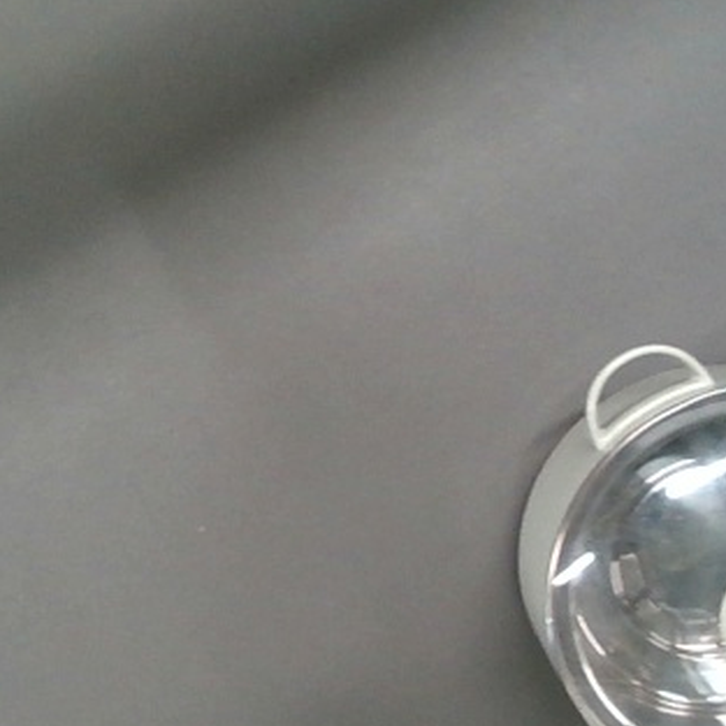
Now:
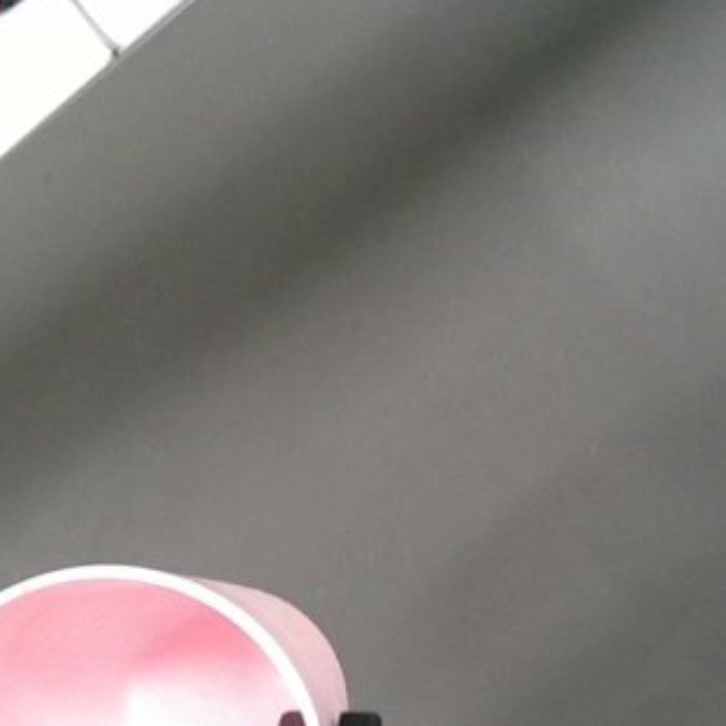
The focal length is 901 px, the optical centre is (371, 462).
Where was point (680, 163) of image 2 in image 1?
[310, 271]
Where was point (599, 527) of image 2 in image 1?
[195, 603]
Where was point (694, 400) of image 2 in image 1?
[296, 499]
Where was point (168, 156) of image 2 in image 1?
out of view
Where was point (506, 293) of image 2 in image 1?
[131, 373]
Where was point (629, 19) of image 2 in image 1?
[279, 120]
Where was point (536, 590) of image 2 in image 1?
[132, 651]
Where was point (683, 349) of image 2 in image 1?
[291, 450]
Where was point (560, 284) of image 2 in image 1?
[182, 371]
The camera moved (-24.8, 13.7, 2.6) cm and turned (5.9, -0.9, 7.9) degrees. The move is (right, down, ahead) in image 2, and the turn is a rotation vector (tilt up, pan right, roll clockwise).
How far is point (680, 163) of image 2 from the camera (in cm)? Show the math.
Same point in image 1: (310, 271)
Lens distortion: small
Corrected for the turn = (310, 271) rotated by (-5.9, 0.9, -7.9) degrees = (306, 375)
Shift in x = 306 − 680 = -374 px
Pixels from centre = 306 − 371 = -65 px
Depth = (focal length × move right − pixels from centre × move ahead) ÷ shift = (901 × (-24.8) − (-65) × 2.6) ÷ (-374) = (-22344.8 − (-169)) ÷ (-374) = -22175.8 ÷ (-374) = 59.3 cm
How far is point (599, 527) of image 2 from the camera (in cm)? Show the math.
Same point in image 1: (195, 603)
Lens distortion: small
Corrected for the turn = (195, 603) rotated by (-5.9, 0.9, -7.9) degrees = (234, 722)
Shift in x = 234 − 599 = -365 px
Pixels from centre = 234 − 371 = -137 px
Depth = (focal length × move right − pixels from centre × move ahead) ÷ shift = (901 × (-24.8) − (-137) × 2.6) ÷ (-365) = (-22344.8 − (-356.2)) ÷ (-365) = -21988.6 ÷ (-365) = 60.2 cm
